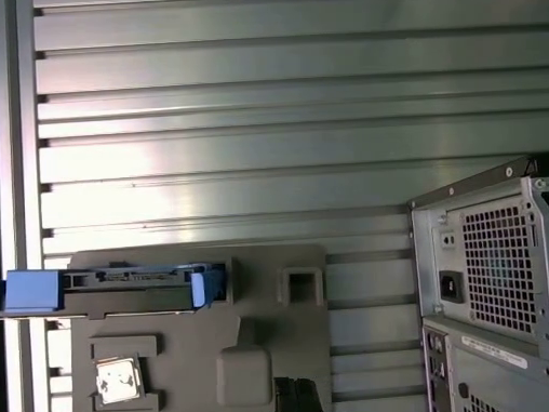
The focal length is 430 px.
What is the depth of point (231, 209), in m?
0.375
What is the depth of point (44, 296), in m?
0.210
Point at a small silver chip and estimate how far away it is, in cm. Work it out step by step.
Location: (119, 385)
Edge pixels: (96, 383), (139, 375)
Size in the image = sqrt((139 - 96)**2 + (383 - 375)**2) = 44 px
True size ~ 3.5 cm
Distance = focal length * true size / size in the image = 430 * 3.5 / 44 = 34.2 cm
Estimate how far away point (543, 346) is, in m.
0.210
